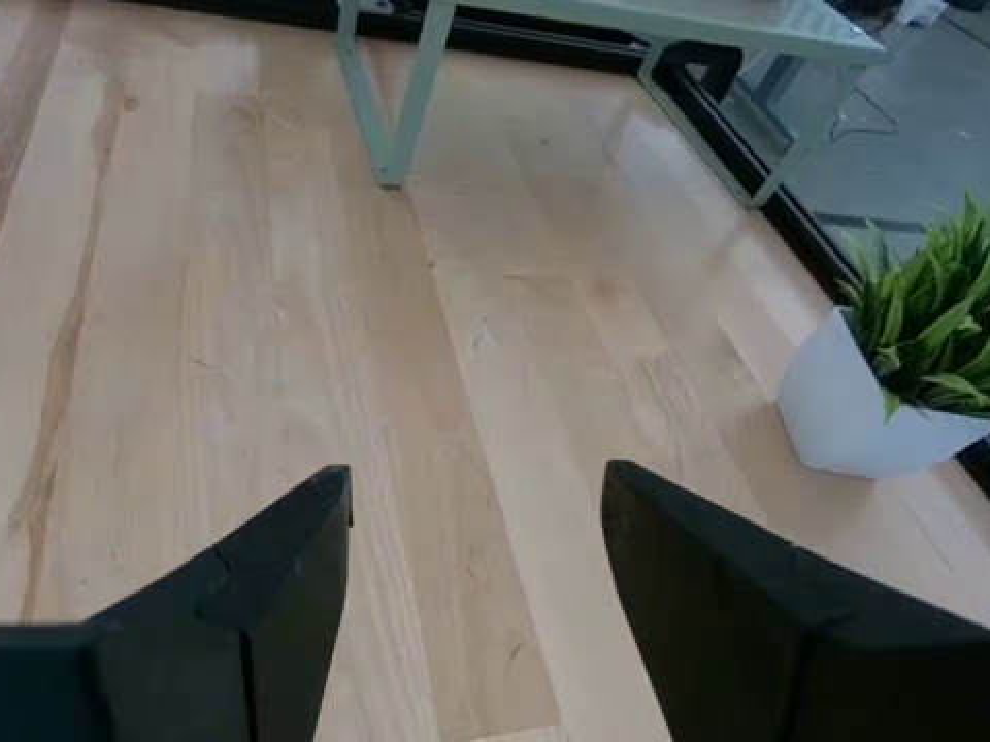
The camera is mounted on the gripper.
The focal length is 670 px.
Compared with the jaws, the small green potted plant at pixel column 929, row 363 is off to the right.
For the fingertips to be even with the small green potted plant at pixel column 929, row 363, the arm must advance 17.5 cm.
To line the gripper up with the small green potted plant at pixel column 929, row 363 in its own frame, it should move 21.6 cm right and 4.0 cm down.
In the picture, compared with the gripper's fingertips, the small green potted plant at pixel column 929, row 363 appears higher.
